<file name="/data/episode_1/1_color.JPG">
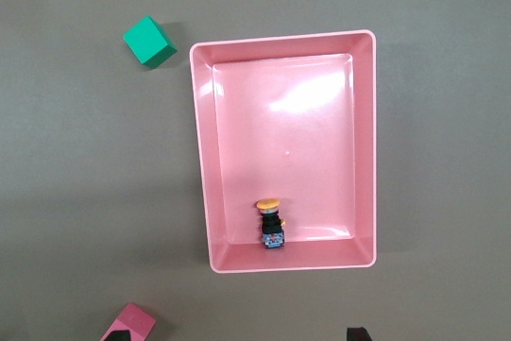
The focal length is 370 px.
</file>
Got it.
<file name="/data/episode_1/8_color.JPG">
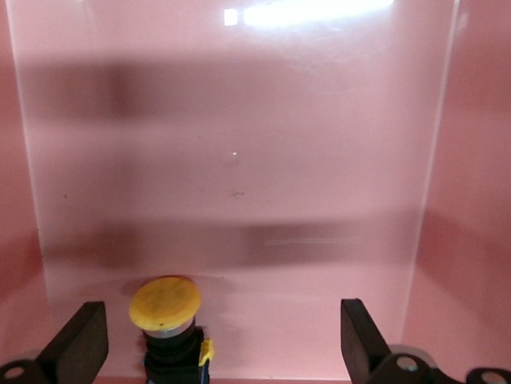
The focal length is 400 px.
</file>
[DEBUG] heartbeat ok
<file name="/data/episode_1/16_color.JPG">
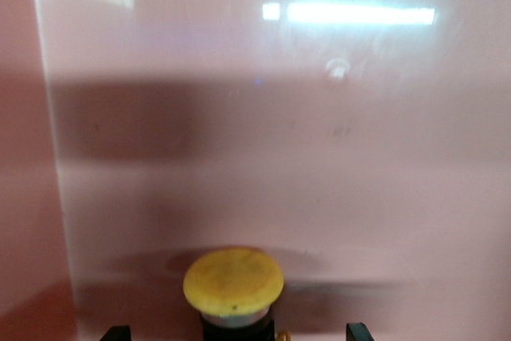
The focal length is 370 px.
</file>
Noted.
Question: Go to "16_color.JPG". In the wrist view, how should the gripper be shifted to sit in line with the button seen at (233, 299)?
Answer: Move 0 millimeters to the left and 28 millimeters up.

